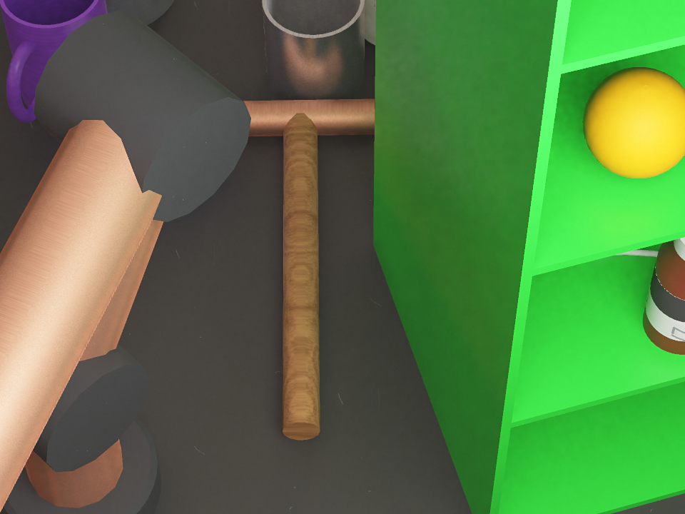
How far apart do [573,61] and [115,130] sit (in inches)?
10.75

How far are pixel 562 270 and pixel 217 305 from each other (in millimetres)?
288

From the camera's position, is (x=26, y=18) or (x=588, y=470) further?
(x=26, y=18)

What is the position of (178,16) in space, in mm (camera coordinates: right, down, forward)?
(-129, -188, 1447)

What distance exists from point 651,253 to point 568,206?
0.187m

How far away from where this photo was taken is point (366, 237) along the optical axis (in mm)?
1329

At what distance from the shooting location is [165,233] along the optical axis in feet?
4.369

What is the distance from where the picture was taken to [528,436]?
1.231m

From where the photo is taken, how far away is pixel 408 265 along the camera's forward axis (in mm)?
1212

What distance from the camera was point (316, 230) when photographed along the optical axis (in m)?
1.310

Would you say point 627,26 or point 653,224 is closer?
point 627,26

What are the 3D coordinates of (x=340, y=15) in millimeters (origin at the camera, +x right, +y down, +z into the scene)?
(-2, -184, 1403)

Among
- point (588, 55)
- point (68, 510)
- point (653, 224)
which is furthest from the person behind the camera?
point (68, 510)

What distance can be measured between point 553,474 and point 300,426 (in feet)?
0.557

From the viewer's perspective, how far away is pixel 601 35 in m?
0.801

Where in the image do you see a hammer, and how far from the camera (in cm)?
(304, 238), 129.7 cm

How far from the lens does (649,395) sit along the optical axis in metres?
1.247

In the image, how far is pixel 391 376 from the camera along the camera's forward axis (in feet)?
4.147
